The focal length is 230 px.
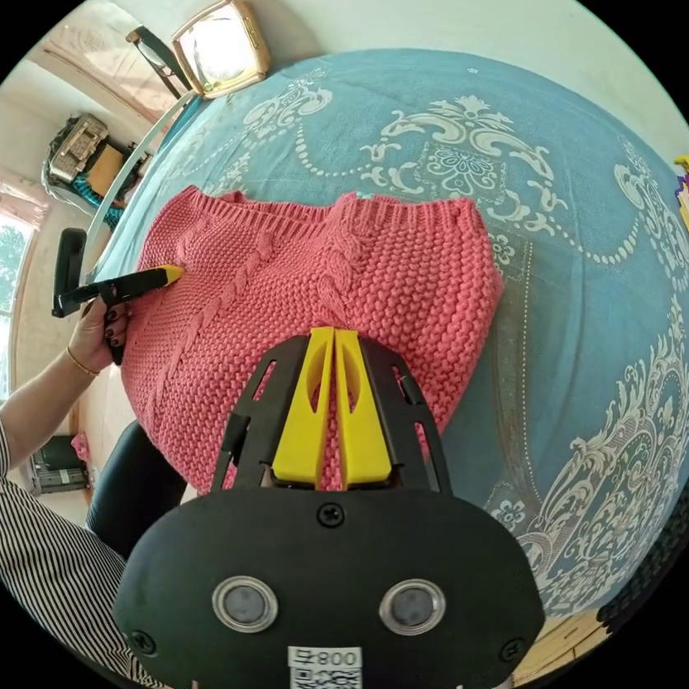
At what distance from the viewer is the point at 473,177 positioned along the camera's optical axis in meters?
0.209

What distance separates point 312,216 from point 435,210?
0.485ft

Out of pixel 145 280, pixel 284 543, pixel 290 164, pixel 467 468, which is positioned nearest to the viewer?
pixel 284 543

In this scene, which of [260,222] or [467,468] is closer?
[467,468]

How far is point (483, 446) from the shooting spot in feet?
0.577

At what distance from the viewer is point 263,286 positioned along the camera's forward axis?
223mm

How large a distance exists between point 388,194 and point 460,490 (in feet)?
1.042

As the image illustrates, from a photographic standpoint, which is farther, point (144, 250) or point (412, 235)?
point (144, 250)

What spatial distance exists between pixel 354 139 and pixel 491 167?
0.198 m

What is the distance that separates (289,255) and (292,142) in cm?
25.8

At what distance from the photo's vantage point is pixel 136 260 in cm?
39.8

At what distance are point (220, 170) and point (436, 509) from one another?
564 mm

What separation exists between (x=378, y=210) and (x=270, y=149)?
0.305 meters

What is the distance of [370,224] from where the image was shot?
18.8cm

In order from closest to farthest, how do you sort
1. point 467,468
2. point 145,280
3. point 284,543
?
point 284,543 < point 467,468 < point 145,280

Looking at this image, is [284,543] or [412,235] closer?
[284,543]

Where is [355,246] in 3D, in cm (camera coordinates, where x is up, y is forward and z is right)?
(8.0, 18.1, 0.9)

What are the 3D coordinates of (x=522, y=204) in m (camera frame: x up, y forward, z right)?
(0.156, 0.190, 0.206)

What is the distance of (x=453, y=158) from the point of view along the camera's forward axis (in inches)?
8.59

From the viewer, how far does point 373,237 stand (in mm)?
183

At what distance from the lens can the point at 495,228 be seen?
19.8cm

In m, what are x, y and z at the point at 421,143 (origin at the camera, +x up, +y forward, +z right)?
(0.268, 0.232, 0.108)

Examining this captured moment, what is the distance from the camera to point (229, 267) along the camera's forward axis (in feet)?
0.818
